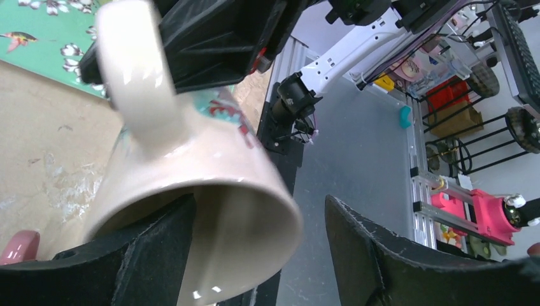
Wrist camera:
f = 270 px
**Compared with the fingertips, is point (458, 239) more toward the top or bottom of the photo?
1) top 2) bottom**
2

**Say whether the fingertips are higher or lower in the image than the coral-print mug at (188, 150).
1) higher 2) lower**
2

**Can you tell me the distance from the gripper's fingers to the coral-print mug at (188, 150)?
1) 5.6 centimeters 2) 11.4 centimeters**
1

